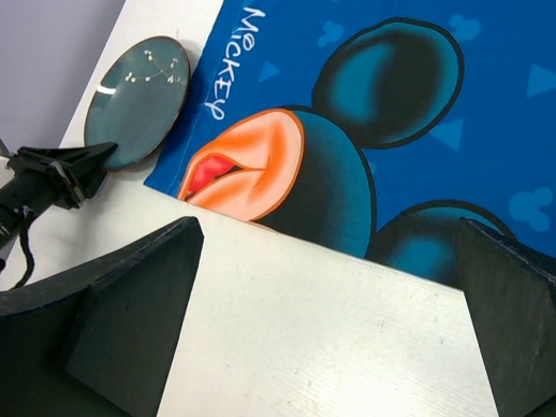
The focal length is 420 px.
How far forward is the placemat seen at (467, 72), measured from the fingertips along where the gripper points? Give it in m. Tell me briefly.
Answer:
Estimated 0.248 m.
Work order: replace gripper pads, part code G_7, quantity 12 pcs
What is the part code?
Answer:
G_7
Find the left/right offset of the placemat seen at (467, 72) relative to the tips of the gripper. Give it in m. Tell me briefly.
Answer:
0.133 m right to line up with the placemat seen at (467, 72).
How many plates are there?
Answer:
There is one plate.
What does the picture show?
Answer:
A black gripper holds the edge of a dark green plate beside a blue cartoon mat on a white surface.
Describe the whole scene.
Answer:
A white surface holds a blue mat printed with part of a Mickey Mouse picture, and a dark green plate with a small branch design lies next to it. A black gripper on the left touches the plate's edge. Large dark gripper parts also fill the lower corners of the view.
